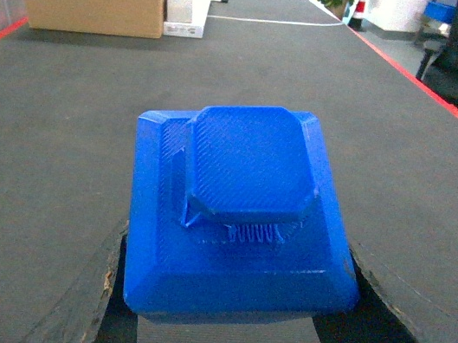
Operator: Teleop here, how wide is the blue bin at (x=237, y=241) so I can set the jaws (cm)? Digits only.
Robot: 4.4
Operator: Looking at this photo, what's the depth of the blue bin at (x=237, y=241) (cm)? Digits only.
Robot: 6.8
